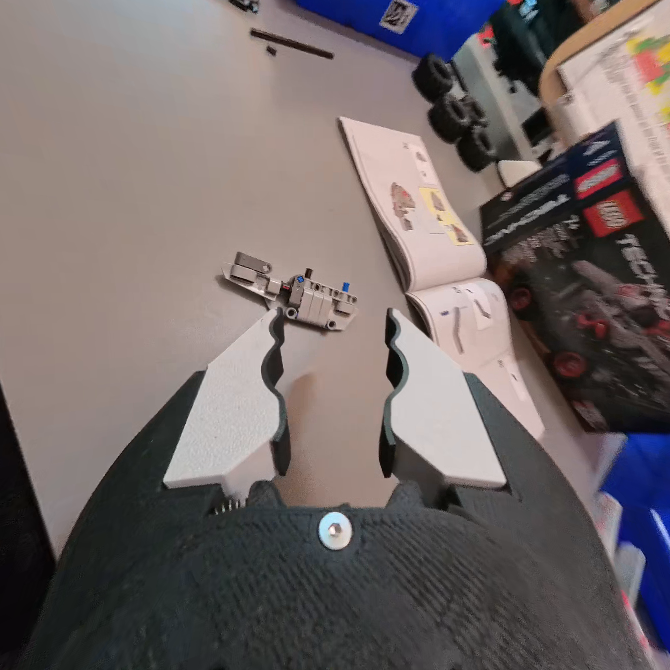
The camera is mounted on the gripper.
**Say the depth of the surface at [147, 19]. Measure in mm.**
213 millimeters or so.

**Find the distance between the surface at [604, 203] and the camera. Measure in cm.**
Approximately 25.3 centimeters.

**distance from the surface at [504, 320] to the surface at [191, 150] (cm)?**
About 33.4 centimeters, straight-line.

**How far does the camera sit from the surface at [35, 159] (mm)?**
Around 155 millimeters.

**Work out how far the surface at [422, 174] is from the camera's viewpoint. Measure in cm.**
33.3 centimeters or so.

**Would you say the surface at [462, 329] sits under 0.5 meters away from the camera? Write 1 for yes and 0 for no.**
1

